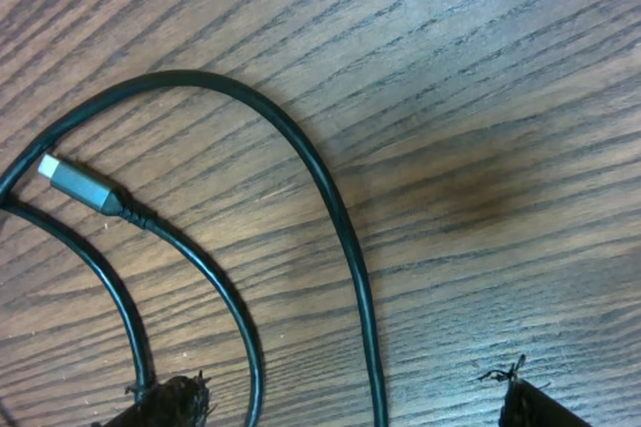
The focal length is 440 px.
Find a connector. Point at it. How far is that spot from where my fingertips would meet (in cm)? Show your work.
Where the fingertips would meet: pixel (356, 402), depth ≈ 9.5 cm
Connector: pixel (84, 184), depth ≈ 15.1 cm
Forward = object depth - fingertip depth = 15.1 - 9.5 = 5.6 cm
Right of the fingertips ≈ -9.5 cm
Down from the fingertips ≈ -5.5 cm
Straight-line distance = sqrt(forward^2 + right^2 + down^2) = sqrt(5.6^2 + (-9.5)^2 + (-5.5)^2) = 12.3 cm
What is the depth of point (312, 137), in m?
0.139
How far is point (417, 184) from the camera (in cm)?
13.7
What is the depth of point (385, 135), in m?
0.135
